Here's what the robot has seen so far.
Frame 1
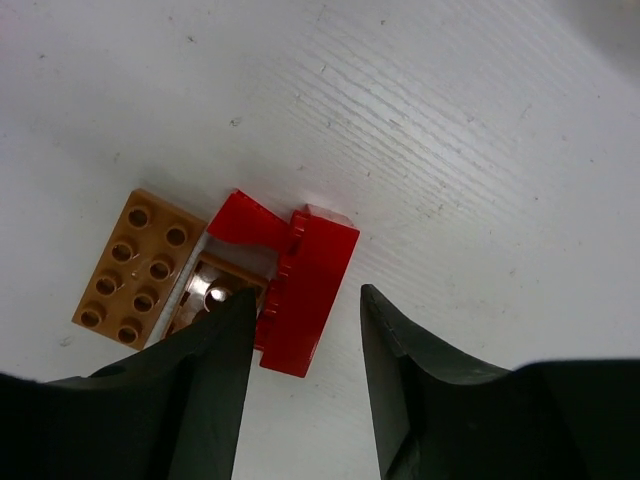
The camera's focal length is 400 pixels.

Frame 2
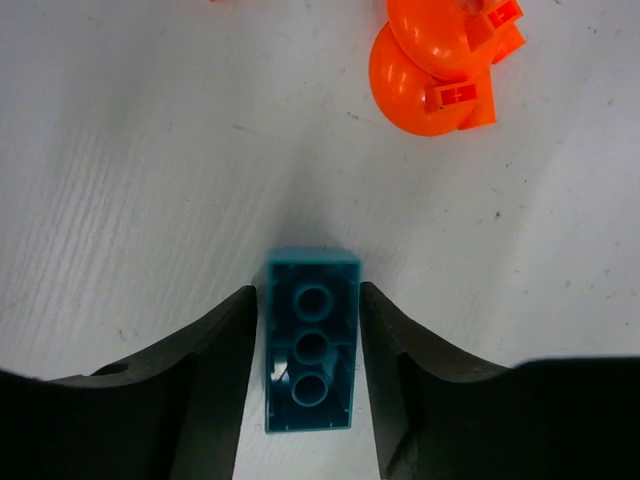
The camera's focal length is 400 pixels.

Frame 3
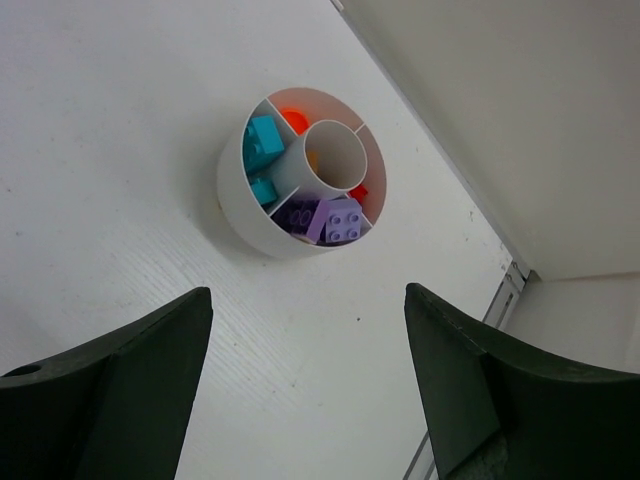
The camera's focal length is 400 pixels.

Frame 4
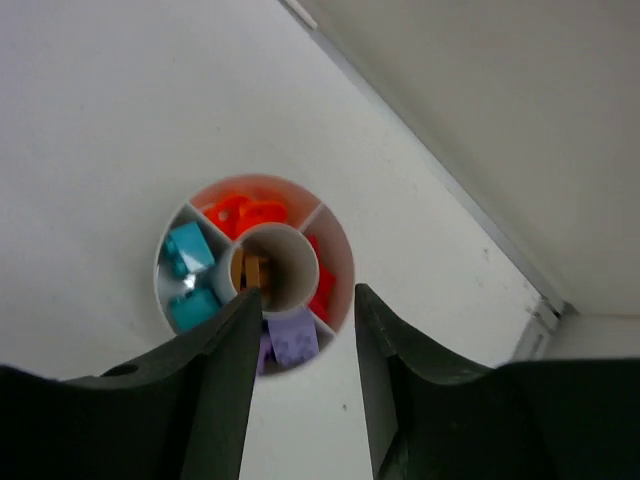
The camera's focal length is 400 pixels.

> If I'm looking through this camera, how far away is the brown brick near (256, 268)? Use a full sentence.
The camera sees the brown brick near (256, 268) at a depth of 28.5 centimeters.
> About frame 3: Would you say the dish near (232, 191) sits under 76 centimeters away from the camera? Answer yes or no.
yes
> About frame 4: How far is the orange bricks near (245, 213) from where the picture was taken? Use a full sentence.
The range from the camera to the orange bricks near (245, 213) is 30.3 centimeters.
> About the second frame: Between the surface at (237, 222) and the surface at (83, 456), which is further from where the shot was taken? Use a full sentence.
From the camera's viewpoint, the farther of the surface at (83, 456) and the surface at (237, 222) is the surface at (237, 222).
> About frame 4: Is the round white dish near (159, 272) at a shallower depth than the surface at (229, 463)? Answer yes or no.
no
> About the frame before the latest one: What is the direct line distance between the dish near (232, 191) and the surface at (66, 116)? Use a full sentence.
The 3D distance between the dish near (232, 191) and the surface at (66, 116) comes to 15.6 centimeters.
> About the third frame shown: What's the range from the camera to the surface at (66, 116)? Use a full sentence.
Measured from the camera, the surface at (66, 116) is 33.2 centimeters away.
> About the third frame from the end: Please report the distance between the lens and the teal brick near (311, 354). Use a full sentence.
The teal brick near (311, 354) is at a depth of 13.8 centimeters.
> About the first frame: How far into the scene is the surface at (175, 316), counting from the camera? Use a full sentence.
The depth of the surface at (175, 316) is 17.3 centimeters.
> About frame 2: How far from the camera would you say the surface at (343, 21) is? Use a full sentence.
The surface at (343, 21) sits 13.9 centimeters from the camera.
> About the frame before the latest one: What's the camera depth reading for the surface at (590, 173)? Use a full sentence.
The range from the camera to the surface at (590, 173) is 50.8 centimeters.
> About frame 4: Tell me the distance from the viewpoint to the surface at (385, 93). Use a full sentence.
The surface at (385, 93) has a depth from the camera of 48.2 centimeters.
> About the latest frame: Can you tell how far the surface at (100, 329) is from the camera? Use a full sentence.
The camera sees the surface at (100, 329) at a depth of 31.5 centimeters.
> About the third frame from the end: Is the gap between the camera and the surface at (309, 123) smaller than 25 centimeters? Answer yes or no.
yes
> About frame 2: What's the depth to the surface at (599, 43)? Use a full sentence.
The camera is separated from the surface at (599, 43) by 15.5 centimeters.
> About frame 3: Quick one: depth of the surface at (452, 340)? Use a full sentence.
From where the picture was taken, the surface at (452, 340) is about 9.4 centimeters away.
